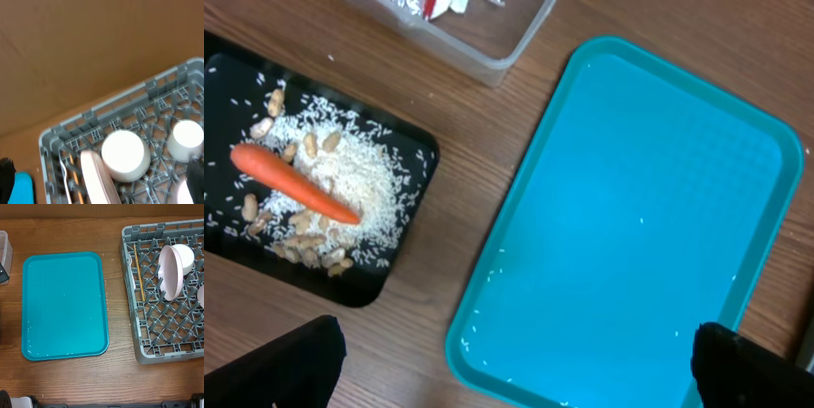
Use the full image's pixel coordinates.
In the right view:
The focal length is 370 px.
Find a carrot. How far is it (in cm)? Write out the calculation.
Pixel: (292, 182)
Edges: (234, 148), (358, 223)
Span in pixels = √((358 − 234)² + (223 − 148)²) = 145 px
Actual span ≈ 13.4 cm
Distance from the camera = focal length × actual span ÷ span in pixels = 370 × 13.4 ÷ 145 = 34.2 cm
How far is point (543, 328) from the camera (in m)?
0.412
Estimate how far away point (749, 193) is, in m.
0.437
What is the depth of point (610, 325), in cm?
42.0
